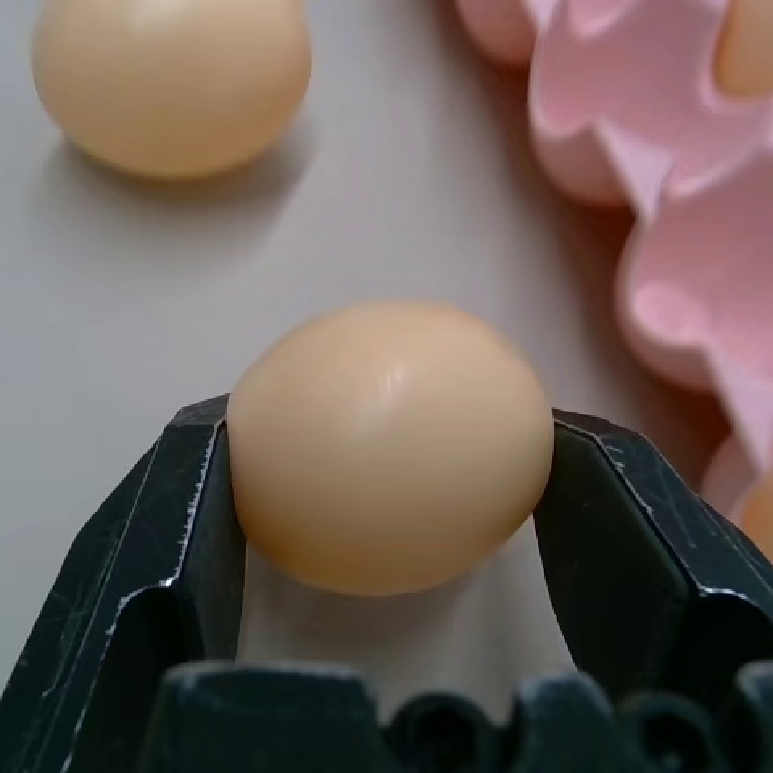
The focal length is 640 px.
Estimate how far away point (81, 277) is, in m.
0.113
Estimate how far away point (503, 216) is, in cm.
14.0
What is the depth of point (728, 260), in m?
0.113
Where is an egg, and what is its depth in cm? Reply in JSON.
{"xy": [392, 425], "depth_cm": 7.4}
